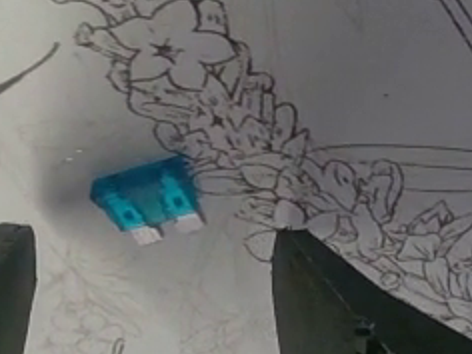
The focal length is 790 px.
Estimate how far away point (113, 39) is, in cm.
13.5
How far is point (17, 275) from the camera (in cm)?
12.7
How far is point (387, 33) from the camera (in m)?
0.131
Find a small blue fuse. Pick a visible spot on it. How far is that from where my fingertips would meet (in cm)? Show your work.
Where the fingertips would meet: at (134, 242), depth ≈ 14.9 cm
Small blue fuse: at (151, 197), depth ≈ 15.2 cm
Ahead = object depth - fingertip depth = 15.2 - 14.9 = 0.3 cm
Right of the fingertips ≈ 0.3 cm
Down from the fingertips ≈ -0.8 cm
Straight-line distance = √(ahead² + right² + down²) = √(0.3² + 0.3² + (-0.8)²) = 0.9 cm
